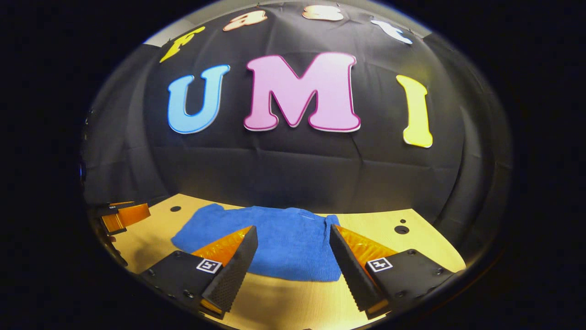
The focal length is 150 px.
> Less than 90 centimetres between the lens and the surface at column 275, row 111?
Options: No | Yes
Yes
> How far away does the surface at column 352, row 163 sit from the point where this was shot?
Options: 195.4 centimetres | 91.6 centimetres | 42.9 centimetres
42.9 centimetres
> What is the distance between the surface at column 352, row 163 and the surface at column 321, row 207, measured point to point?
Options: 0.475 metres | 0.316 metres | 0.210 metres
0.210 metres
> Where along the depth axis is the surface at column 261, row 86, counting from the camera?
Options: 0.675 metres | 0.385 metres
0.385 metres
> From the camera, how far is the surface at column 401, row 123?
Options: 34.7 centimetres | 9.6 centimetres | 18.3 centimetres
34.7 centimetres
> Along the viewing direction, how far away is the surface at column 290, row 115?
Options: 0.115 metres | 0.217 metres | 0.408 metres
0.408 metres
